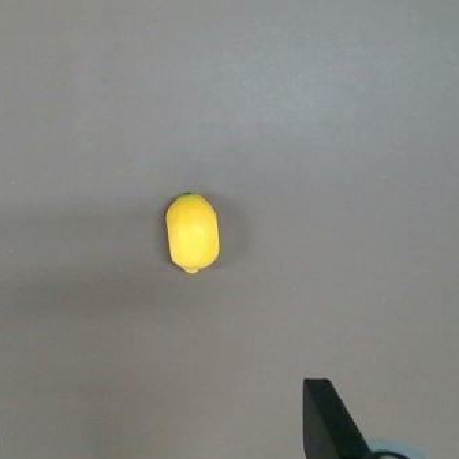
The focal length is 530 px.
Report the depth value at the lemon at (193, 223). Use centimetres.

57.0 cm

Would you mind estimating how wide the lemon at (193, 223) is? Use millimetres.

54 mm

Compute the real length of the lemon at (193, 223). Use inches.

3.4 in

